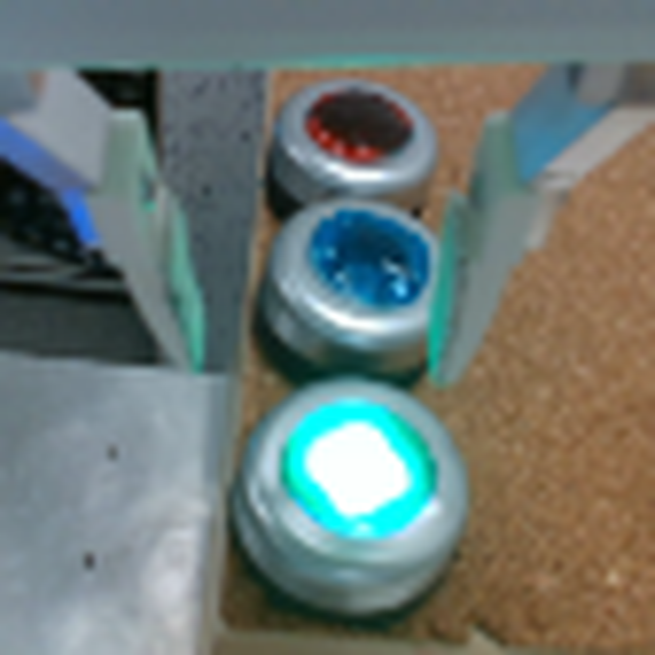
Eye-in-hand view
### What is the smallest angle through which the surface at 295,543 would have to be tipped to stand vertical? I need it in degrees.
53

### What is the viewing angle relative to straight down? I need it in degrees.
40

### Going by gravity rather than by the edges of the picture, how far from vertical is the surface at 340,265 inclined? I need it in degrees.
81

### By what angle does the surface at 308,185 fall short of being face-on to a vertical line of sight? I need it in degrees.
80

